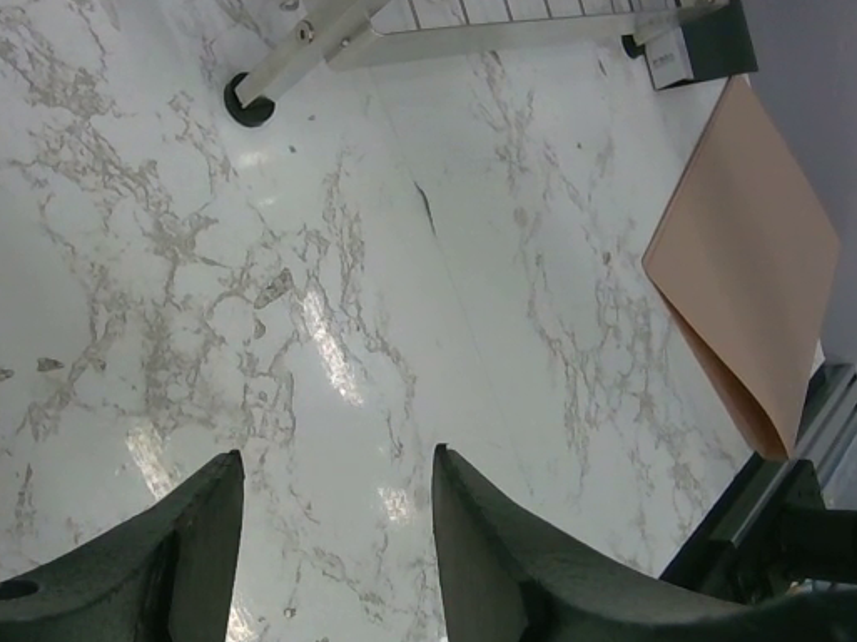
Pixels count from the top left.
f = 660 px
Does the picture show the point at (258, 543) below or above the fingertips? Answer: below
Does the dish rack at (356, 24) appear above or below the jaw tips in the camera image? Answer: above
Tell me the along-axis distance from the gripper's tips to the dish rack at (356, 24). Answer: 18.1 cm
